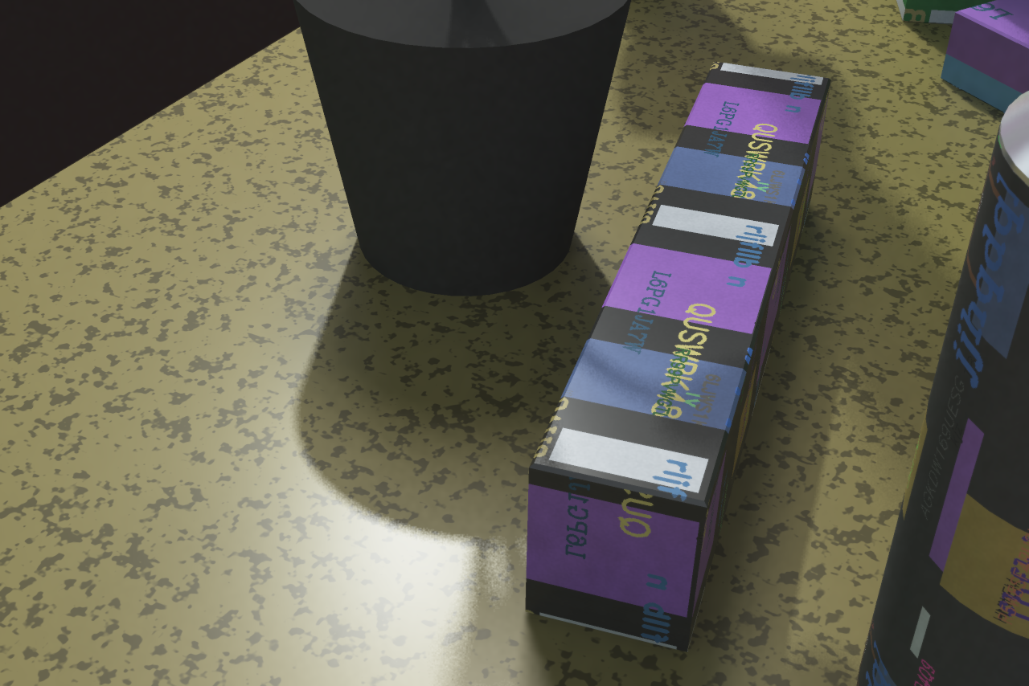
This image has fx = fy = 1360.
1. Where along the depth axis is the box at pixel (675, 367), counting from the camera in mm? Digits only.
291
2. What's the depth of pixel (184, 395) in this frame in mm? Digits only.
350
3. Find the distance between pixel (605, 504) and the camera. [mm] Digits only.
266
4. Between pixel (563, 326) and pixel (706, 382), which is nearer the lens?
pixel (706, 382)
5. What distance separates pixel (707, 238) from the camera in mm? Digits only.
332
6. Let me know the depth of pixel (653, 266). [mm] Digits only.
322
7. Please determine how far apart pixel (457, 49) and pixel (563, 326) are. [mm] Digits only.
87
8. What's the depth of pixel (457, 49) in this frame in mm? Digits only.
325
